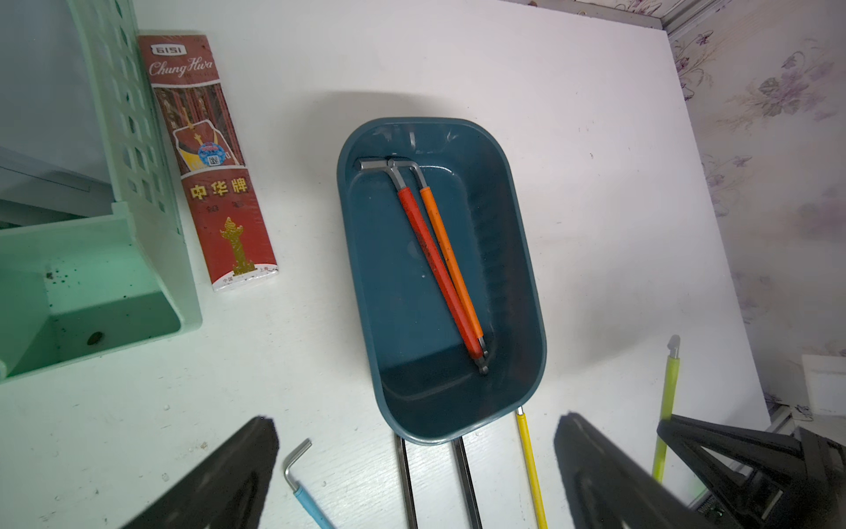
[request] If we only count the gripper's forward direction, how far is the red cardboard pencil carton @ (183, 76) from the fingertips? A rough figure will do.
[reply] Approximately 0.21 m.
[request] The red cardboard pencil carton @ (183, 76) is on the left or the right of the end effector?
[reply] My answer: left.
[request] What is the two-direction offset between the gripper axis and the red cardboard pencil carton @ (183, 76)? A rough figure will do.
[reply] Go 0.19 m to the left and 0.10 m up.
